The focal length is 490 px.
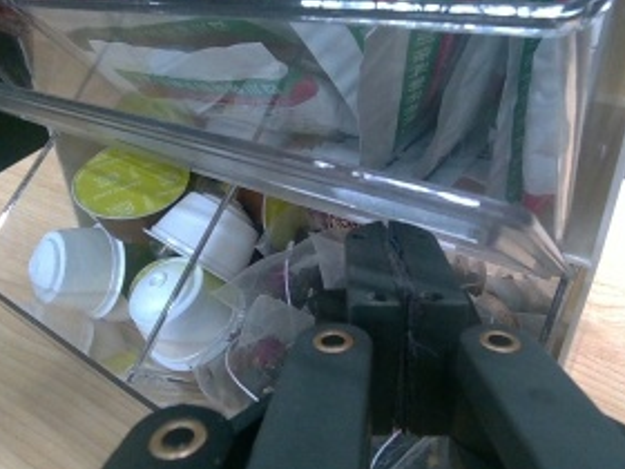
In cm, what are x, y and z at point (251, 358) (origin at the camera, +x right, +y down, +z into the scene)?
(-2.1, 4.3, 17.1)

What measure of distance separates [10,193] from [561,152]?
504mm

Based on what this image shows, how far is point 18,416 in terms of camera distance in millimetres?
276

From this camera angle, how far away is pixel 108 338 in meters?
0.278

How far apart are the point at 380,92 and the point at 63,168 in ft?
0.758

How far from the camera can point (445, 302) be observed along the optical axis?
7.8cm

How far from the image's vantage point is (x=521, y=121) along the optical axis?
0.335ft

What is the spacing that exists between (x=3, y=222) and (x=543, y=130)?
26.1 cm

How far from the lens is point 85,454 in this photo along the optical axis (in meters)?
0.251

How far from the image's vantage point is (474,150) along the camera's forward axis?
13.4cm

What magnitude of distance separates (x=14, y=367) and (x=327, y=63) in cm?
29.5

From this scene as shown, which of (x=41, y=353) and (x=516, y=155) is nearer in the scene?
(x=516, y=155)

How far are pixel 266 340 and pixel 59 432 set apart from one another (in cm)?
16.1

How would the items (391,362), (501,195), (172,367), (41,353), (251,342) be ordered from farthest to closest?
1. (41,353)
2. (172,367)
3. (251,342)
4. (501,195)
5. (391,362)

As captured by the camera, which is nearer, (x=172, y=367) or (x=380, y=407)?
(x=380, y=407)

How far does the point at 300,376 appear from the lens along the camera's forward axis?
2.56 inches

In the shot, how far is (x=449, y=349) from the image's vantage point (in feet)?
0.257

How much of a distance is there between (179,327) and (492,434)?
0.566ft

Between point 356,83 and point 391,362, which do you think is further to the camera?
point 356,83

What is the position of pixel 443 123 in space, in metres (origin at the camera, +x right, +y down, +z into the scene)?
(0.032, -0.027, 0.117)

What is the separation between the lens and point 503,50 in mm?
99

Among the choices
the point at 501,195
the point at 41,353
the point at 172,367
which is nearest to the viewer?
the point at 501,195

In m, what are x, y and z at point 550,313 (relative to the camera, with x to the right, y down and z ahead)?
(0.064, 0.021, 0.126)
